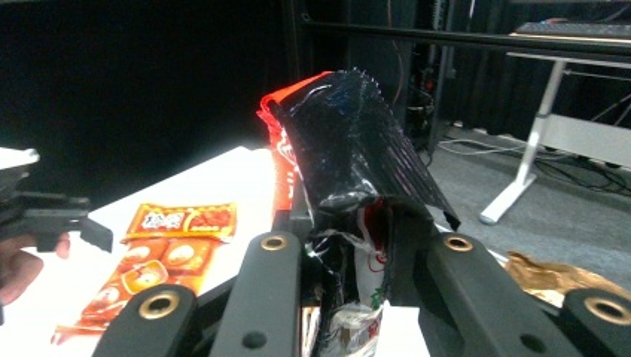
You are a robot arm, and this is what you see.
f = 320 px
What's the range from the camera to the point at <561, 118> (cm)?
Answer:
137.5 cm.
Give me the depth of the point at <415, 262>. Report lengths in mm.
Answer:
78 mm.
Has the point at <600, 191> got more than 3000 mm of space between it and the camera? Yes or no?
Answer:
No.
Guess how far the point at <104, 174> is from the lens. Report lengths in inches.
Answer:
47.7 in.
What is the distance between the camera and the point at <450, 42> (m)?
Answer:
1.040 m.
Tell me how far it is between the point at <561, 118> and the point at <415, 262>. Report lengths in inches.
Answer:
66.2 in.
